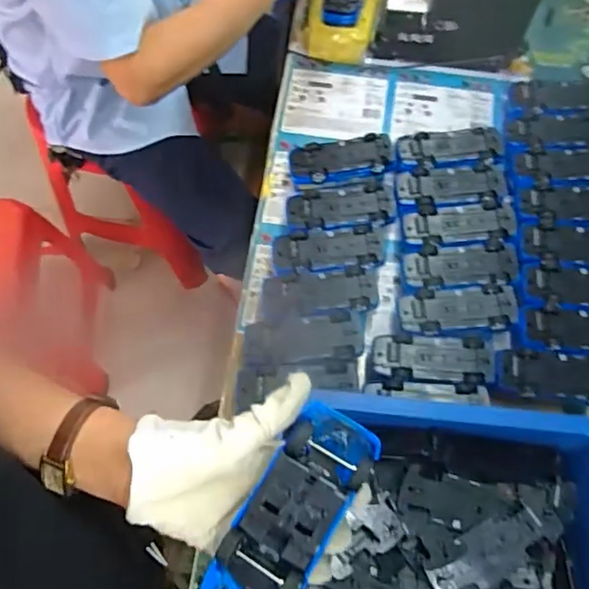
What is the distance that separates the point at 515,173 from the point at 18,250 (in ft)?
2.953

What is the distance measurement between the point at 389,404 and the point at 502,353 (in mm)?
167

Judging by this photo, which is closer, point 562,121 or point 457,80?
point 562,121

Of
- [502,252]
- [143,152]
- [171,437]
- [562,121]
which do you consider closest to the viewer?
[171,437]

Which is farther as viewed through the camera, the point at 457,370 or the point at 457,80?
the point at 457,80

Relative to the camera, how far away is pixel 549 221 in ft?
2.194

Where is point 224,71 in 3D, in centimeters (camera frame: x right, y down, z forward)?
(-13.4, -41.8, 108.1)

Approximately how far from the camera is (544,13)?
83.7cm

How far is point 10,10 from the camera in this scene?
2.665ft

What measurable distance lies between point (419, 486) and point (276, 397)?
24.9 cm

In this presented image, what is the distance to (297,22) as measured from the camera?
85.0 centimetres

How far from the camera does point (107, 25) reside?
667 millimetres

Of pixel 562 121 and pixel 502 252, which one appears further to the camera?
pixel 562 121

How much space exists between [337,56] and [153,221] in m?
0.690

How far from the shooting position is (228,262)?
983 millimetres

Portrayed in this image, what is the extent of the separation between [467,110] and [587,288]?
30.2cm

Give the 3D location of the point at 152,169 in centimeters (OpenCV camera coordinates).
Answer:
(-24.3, -21.0, 95.9)

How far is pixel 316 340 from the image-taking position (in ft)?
1.998

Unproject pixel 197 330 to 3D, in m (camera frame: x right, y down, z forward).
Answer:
(-0.251, 0.096, 1.416)

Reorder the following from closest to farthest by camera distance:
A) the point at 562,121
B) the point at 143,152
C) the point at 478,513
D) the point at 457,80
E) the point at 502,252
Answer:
the point at 478,513
the point at 502,252
the point at 562,121
the point at 457,80
the point at 143,152

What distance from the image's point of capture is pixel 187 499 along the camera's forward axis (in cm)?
31.7

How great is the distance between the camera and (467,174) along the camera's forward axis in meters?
0.692

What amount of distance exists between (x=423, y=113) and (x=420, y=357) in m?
0.367
